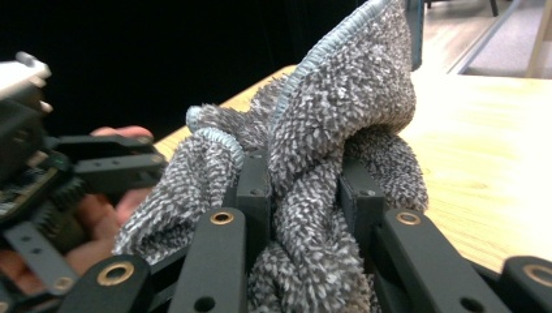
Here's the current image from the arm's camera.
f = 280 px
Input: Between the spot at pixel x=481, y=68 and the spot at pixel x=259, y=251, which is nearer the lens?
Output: spot at pixel x=259, y=251
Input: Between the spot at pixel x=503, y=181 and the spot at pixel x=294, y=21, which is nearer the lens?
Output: spot at pixel x=503, y=181
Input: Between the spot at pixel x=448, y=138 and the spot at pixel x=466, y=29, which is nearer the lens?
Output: spot at pixel x=448, y=138
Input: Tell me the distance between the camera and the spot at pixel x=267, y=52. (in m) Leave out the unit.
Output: 1.31
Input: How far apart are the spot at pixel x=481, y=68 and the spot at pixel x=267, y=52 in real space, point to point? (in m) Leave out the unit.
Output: 1.21
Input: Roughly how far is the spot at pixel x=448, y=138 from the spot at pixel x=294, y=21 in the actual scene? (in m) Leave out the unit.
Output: 1.18
